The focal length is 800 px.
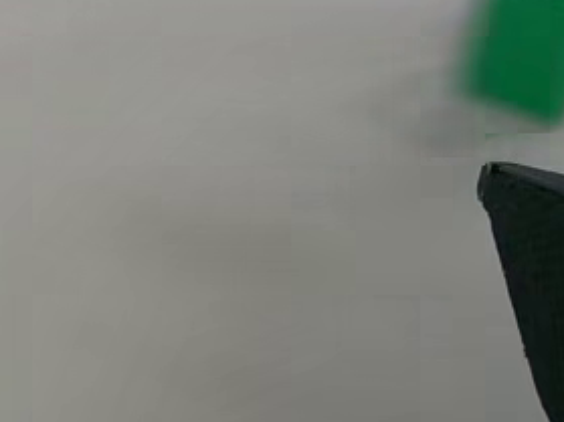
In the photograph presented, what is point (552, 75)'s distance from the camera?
0.773 ft

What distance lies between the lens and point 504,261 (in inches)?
4.09

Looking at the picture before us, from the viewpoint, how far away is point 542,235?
0.307 feet

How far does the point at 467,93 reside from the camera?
24.9 cm

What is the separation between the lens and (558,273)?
9.0 centimetres

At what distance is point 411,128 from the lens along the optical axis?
0.23 metres
